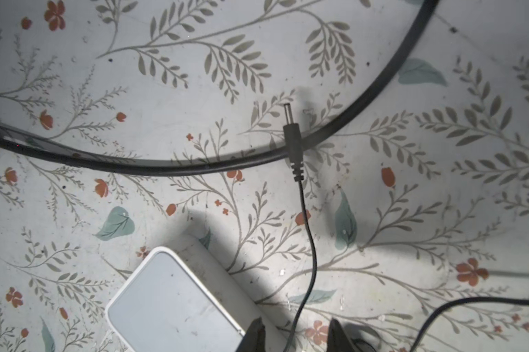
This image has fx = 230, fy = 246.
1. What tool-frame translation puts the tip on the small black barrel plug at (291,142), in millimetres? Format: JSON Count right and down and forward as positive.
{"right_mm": -1, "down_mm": -59, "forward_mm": 58}
